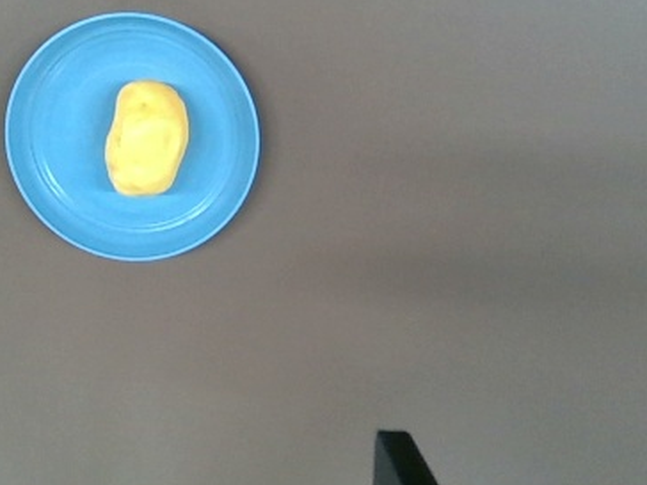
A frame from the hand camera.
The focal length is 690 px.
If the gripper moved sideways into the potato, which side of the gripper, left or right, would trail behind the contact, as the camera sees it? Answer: right
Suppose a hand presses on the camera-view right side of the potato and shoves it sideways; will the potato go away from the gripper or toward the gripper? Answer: away from the gripper
